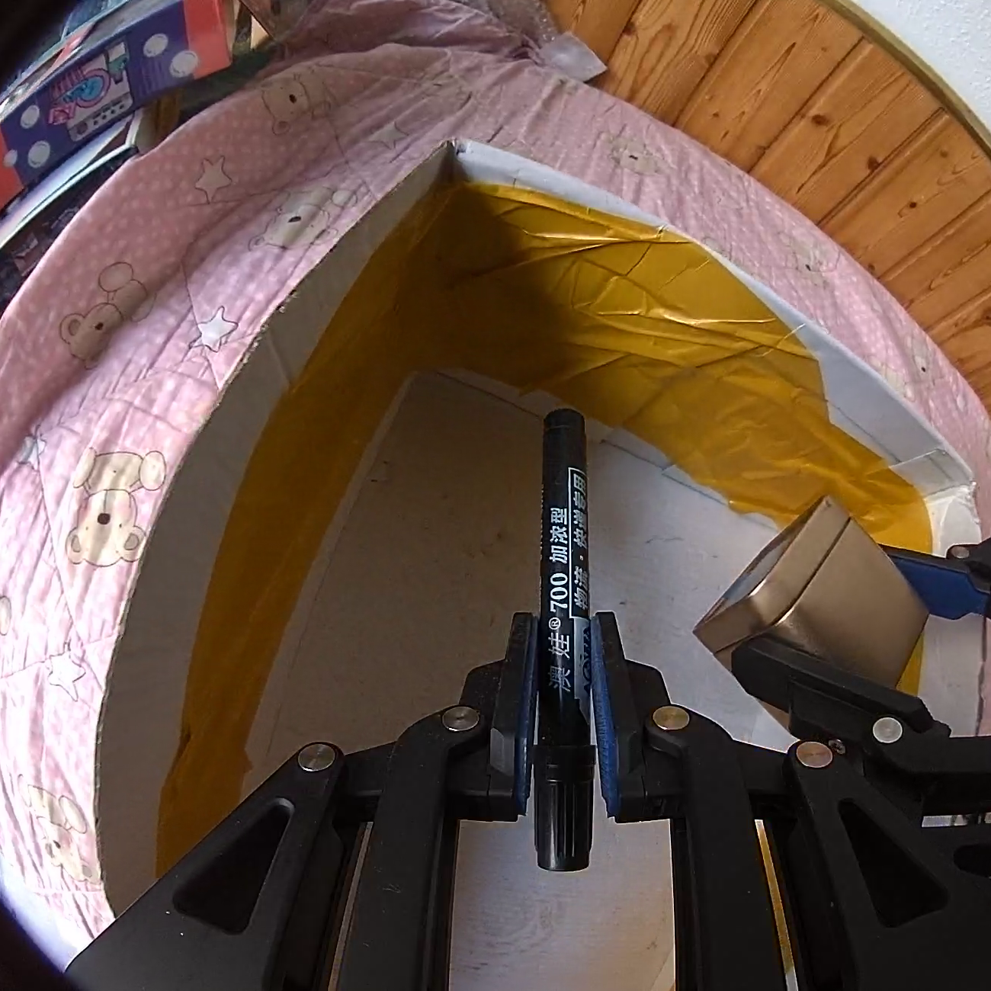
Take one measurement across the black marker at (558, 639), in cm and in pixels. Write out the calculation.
Physical size ~ 1.3 cm
Edges: (539, 639), (589, 641)
Size in the image = sqrt((589 - 539)**2 + (641 - 639)**2) = 50 px
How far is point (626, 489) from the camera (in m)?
0.216
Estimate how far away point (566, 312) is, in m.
0.143
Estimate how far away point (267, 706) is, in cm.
13.3
